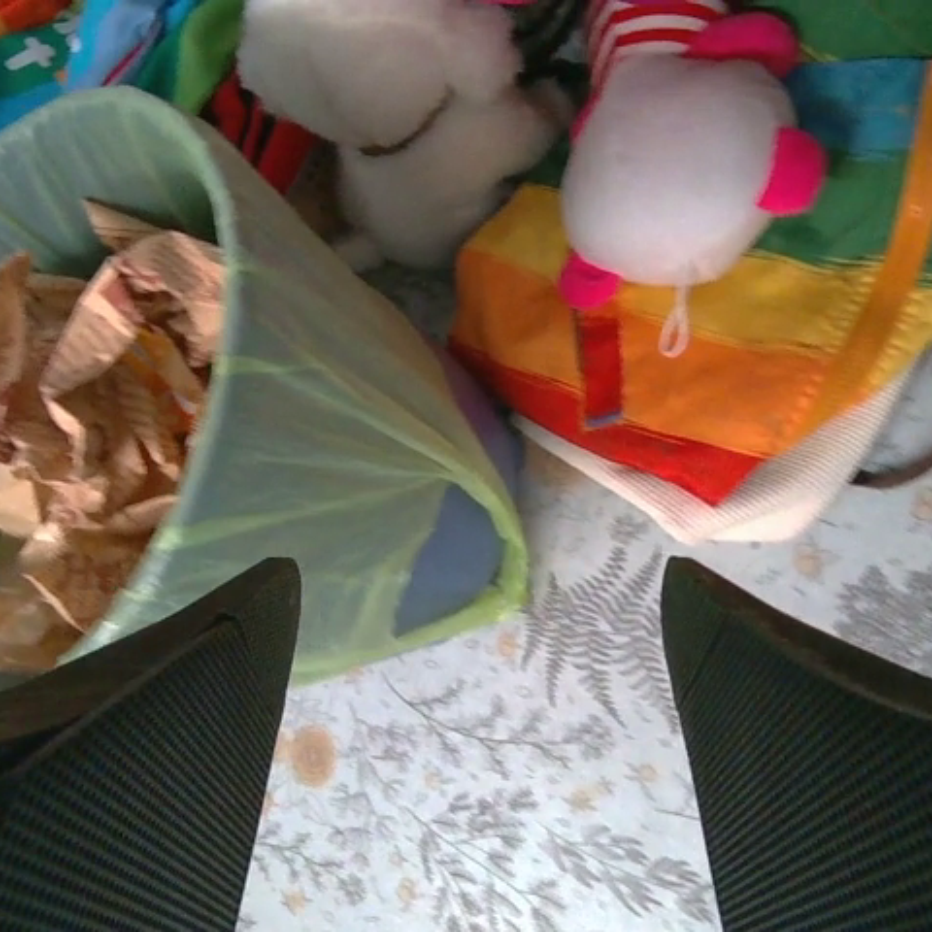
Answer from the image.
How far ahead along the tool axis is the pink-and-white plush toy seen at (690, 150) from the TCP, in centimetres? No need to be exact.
25

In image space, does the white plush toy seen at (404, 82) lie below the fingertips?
No.

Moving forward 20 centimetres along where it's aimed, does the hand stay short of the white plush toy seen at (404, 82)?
Yes.

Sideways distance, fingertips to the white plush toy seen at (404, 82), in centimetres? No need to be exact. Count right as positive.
-4

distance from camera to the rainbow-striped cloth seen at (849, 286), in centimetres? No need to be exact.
37

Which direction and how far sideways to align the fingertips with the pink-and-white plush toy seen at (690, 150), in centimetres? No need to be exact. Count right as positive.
10

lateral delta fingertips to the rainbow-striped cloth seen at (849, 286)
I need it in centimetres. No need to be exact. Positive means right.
18

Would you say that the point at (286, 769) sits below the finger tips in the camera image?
Yes.

